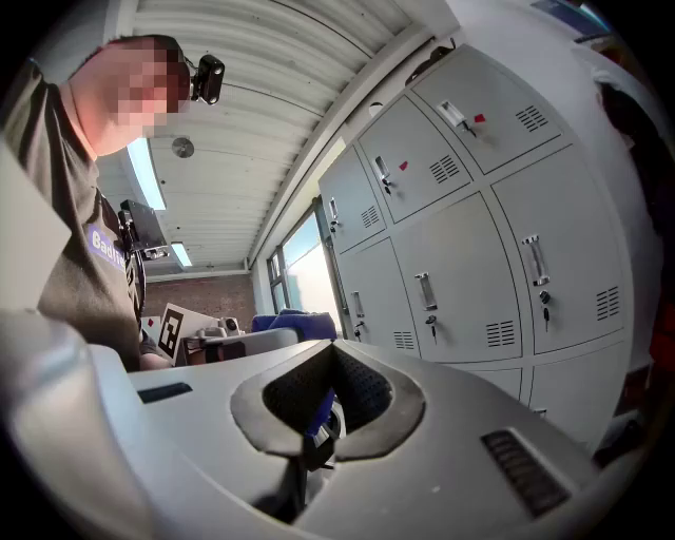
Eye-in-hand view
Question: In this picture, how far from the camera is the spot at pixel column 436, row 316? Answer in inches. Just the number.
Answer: 15.7

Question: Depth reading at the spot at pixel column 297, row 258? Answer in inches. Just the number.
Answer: 107.3

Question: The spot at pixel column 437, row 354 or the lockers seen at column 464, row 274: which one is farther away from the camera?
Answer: spot at pixel column 437, row 354

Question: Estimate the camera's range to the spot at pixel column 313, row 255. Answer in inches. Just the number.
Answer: 93.1

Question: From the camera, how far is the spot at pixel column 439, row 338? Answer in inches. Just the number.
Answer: 15.4

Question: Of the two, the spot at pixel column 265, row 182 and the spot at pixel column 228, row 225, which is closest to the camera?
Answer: spot at pixel column 265, row 182

